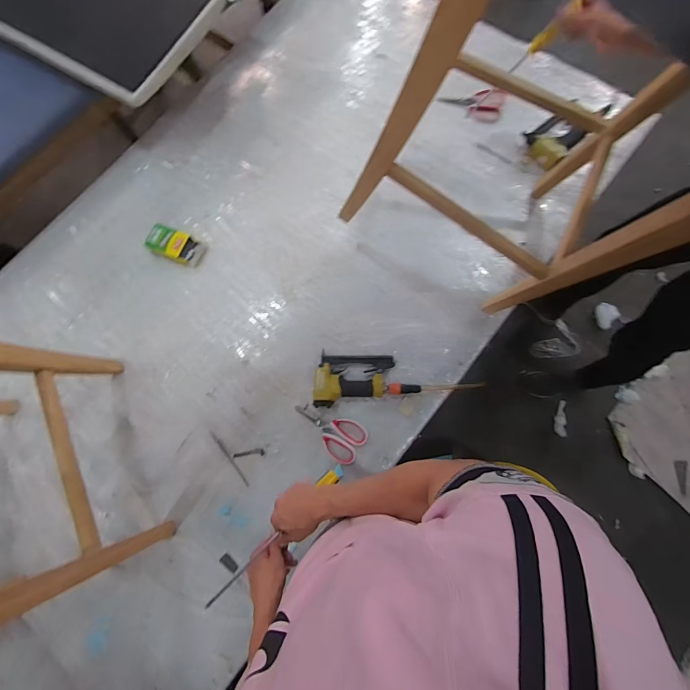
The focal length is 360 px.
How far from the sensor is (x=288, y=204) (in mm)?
1026

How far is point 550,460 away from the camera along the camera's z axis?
140.0 centimetres

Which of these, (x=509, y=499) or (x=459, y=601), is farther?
(x=509, y=499)

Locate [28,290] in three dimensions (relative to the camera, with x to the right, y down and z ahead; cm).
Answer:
(-86.2, -14.8, 98.3)

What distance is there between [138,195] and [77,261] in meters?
0.258

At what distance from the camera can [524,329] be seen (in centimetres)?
143.4

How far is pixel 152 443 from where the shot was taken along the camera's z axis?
89.4cm

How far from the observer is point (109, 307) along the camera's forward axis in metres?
0.991

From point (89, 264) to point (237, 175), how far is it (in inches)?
19.17

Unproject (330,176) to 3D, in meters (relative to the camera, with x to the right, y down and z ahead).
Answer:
(-0.041, -0.482, 1.034)

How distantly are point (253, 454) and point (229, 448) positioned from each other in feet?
0.198

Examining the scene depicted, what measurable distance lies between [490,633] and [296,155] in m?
1.163

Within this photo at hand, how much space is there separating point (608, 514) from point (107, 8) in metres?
2.444

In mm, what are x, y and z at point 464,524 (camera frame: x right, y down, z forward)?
(74, 111, 223)

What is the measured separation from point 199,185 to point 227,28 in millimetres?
816

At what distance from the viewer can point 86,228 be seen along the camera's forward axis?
41.28 inches

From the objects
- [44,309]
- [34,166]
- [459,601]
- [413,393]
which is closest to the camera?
[459,601]

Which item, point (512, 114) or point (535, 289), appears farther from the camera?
point (512, 114)

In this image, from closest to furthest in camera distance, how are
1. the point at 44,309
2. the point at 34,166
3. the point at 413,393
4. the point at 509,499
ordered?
1. the point at 509,499
2. the point at 413,393
3. the point at 44,309
4. the point at 34,166

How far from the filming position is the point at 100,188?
3.581 ft

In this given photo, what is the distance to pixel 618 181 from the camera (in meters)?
2.066

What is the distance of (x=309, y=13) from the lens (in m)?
1.255

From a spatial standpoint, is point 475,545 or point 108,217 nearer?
point 475,545
